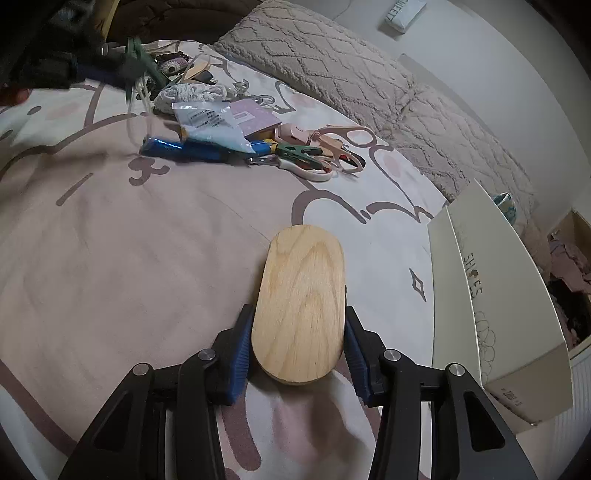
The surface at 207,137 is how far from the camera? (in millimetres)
Roughly 163 millimetres from the viewpoint.
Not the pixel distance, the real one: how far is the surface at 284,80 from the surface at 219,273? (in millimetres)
It comes to 670 millimetres.
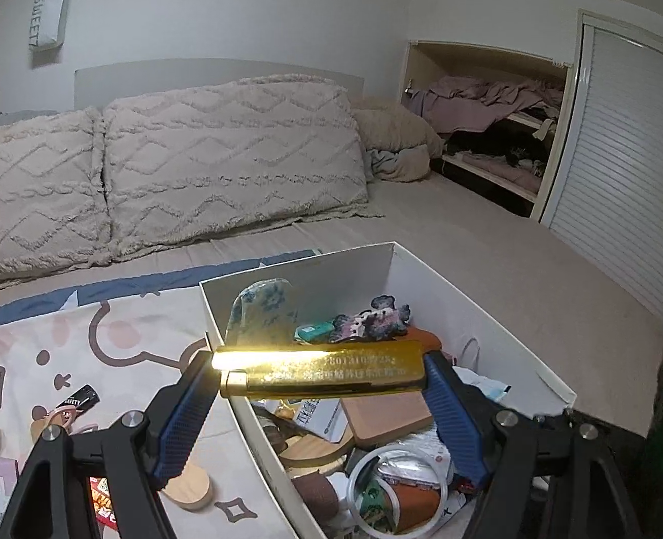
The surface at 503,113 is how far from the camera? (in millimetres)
Roughly 934 millimetres from the viewpoint.
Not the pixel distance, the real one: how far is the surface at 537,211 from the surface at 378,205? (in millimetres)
It comes to 598 millimetres.
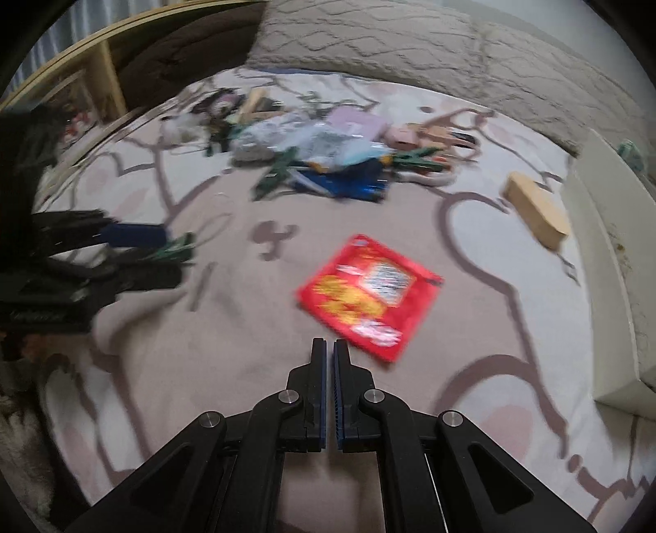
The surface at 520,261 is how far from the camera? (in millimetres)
Roughly 158 millimetres from the viewpoint.
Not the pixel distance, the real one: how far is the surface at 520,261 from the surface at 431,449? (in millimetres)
It comes to 168 millimetres.
